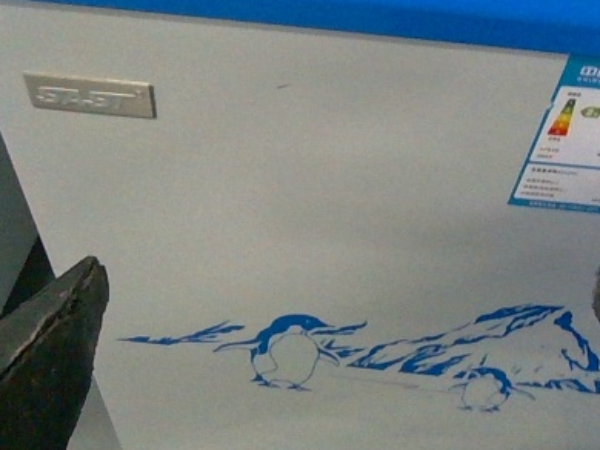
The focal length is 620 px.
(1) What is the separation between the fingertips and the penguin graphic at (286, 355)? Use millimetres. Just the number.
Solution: 432
